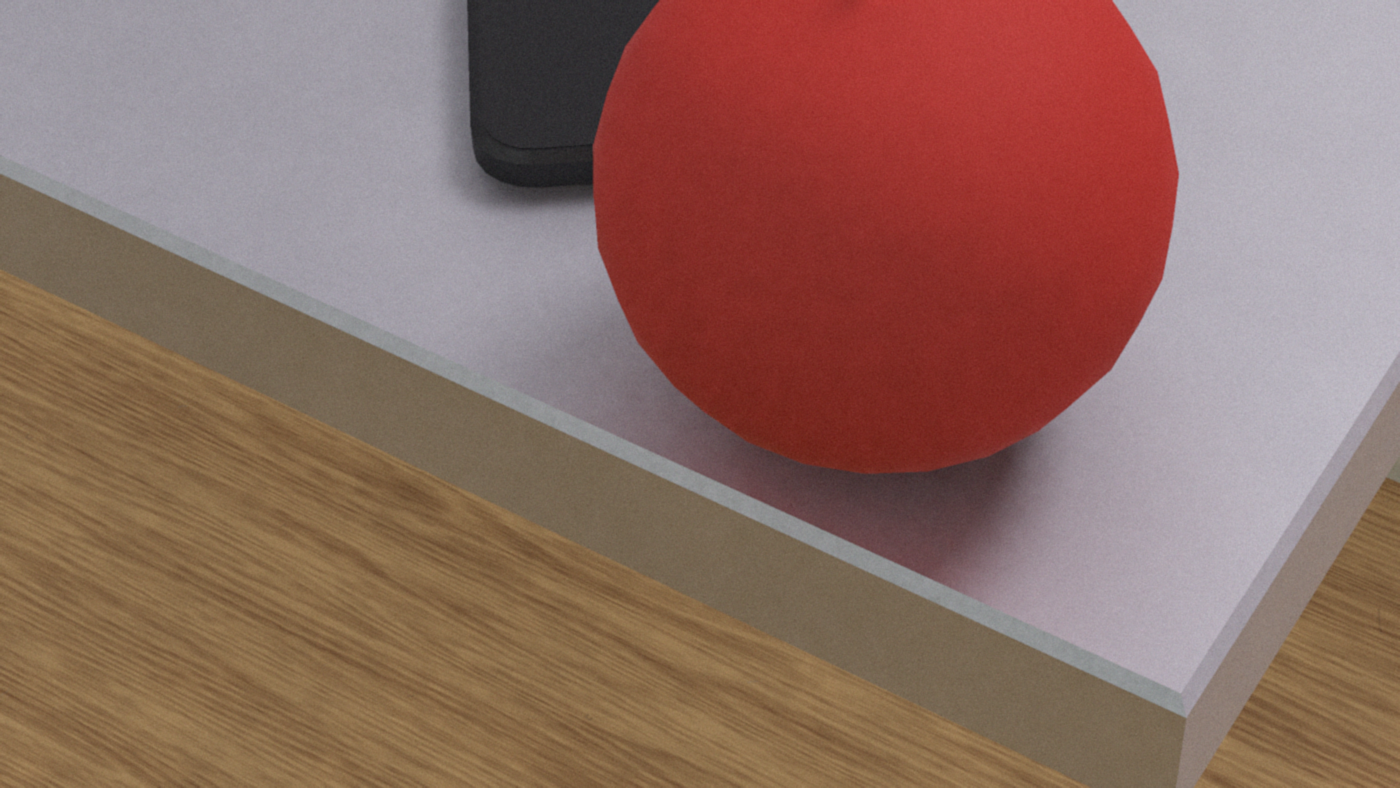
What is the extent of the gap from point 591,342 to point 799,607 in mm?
53

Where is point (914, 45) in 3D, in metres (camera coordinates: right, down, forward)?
(0.028, -0.046, 0.391)

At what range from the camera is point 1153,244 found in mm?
408

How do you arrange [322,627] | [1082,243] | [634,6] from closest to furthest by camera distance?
[1082,243]
[634,6]
[322,627]

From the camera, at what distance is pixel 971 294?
39.0 centimetres

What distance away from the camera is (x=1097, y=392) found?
0.450 metres

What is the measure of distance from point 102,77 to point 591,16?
0.275 ft

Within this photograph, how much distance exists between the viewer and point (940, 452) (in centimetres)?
41.0

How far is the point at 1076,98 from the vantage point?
394 millimetres

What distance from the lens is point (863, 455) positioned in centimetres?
41.0

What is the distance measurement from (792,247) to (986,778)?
1.163 metres

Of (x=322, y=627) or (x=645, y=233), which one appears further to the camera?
(x=322, y=627)

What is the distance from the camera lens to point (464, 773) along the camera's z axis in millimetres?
1537

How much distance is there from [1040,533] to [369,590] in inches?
47.78

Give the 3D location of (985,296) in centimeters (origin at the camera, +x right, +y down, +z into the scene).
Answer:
(3.7, -1.3, 39.0)

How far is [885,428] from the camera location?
403mm

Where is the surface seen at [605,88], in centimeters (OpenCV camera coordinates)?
(-1.5, -5.0, 48.7)

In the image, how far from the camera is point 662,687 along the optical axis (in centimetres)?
157.0

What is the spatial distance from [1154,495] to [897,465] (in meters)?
0.044

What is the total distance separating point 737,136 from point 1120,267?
0.055m

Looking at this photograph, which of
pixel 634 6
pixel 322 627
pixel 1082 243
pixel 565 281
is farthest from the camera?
pixel 322 627
